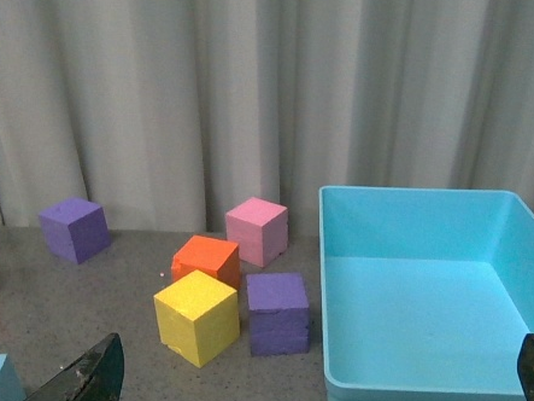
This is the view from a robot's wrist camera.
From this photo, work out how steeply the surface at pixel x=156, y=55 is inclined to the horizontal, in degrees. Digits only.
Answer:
88
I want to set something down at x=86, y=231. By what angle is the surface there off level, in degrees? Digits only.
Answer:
86
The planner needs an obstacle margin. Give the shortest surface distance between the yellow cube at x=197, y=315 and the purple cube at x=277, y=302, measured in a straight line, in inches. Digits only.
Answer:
0.4
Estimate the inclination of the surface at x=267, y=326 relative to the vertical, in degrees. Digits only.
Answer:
3
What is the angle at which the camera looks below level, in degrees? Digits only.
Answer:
25
